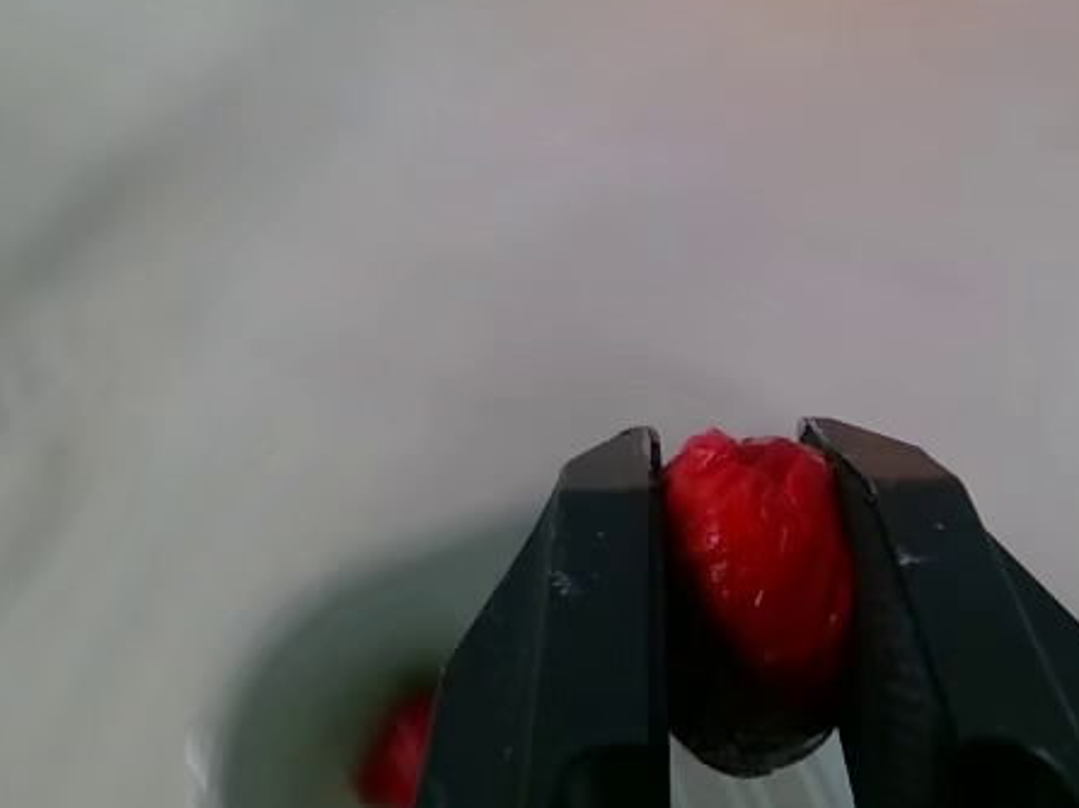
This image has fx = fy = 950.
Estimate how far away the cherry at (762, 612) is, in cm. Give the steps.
Physical span: about 2.7 cm
Edges: (755, 439), (770, 770)
Span in pixels = sqrt((770 - 755)^2 + (770 - 439)^2) = 331 px
Distance from the camera = focal length * physical span / span in pixels = 950 * 2.7 / 331 = 7.7 cm
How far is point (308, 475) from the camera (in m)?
0.275
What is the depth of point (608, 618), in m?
0.062
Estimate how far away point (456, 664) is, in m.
0.063
